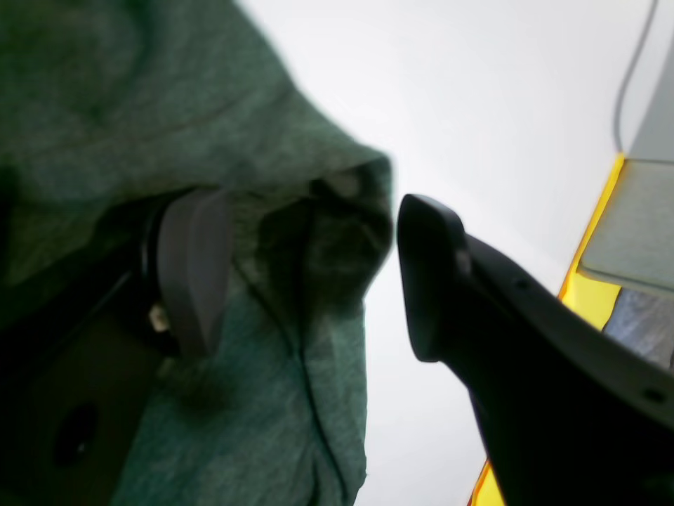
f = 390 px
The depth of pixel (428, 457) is 266 millimeters.
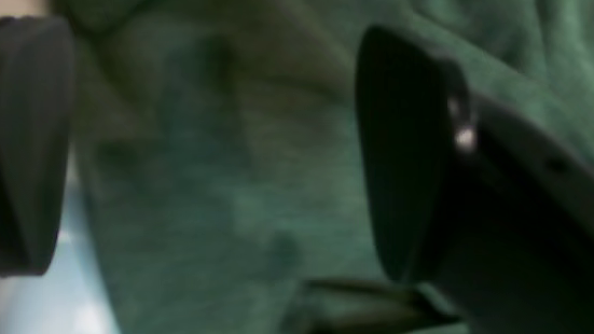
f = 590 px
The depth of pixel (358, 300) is 171 millimeters.
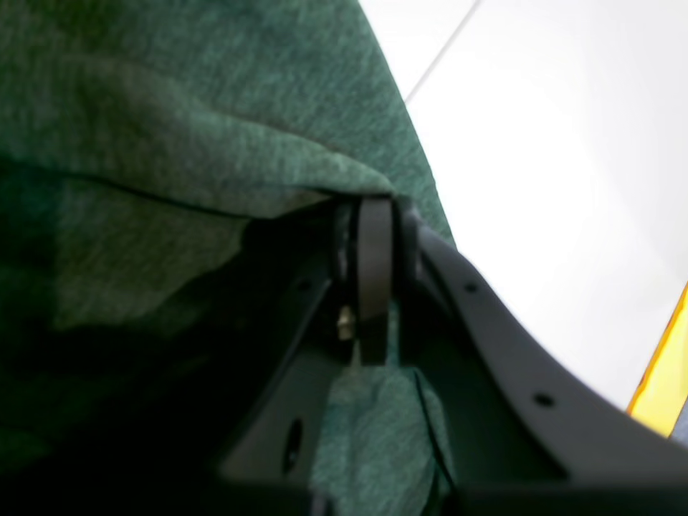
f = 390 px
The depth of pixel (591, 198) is 208 millimeters.
